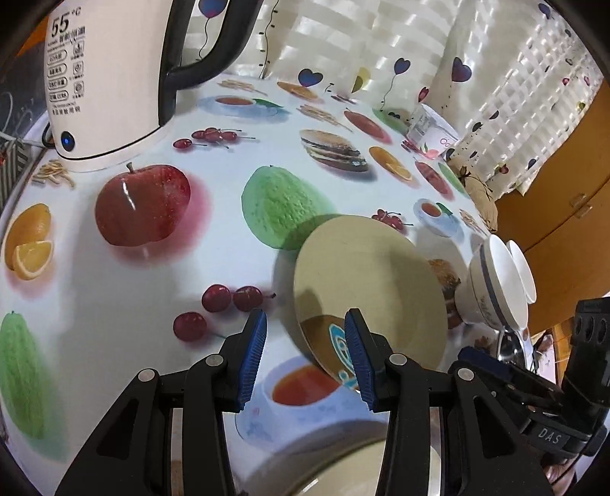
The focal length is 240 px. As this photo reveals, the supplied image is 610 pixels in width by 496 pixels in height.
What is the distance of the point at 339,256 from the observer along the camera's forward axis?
0.580ft

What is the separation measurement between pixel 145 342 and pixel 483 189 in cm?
91.7

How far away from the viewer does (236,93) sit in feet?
0.899

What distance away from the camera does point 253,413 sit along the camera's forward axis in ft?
0.373

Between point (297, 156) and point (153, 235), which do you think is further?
point (297, 156)

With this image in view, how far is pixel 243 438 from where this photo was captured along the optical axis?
0.103 metres

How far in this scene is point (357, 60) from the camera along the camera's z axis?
1.042ft

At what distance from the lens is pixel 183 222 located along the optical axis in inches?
6.05

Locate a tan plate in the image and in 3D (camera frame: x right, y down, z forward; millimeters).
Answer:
[374, 289], at (57, 27, 181)

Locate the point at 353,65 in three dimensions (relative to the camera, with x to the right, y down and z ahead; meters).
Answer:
(0.096, -0.360, 0.325)

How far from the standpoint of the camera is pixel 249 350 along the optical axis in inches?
3.31

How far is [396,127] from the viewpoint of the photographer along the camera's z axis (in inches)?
17.60

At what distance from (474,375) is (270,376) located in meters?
0.111

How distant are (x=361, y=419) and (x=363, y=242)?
5.54 inches

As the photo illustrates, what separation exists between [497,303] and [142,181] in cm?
33.0

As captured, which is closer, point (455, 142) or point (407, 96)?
point (455, 142)

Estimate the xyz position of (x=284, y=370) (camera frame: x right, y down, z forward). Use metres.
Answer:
(-0.011, 0.071, 0.134)

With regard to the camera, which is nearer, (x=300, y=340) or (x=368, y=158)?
(x=300, y=340)

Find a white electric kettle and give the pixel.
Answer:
[102, 76]
